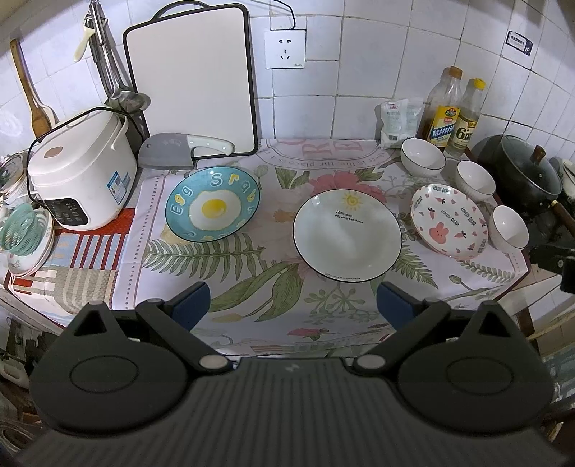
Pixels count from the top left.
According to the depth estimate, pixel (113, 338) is 6.2 centimetres from the camera.
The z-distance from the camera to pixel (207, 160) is 62.3 centimetres.
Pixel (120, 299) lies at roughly 41.6 centimetres from the camera.
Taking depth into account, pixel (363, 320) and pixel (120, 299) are 44.8 centimetres apart.
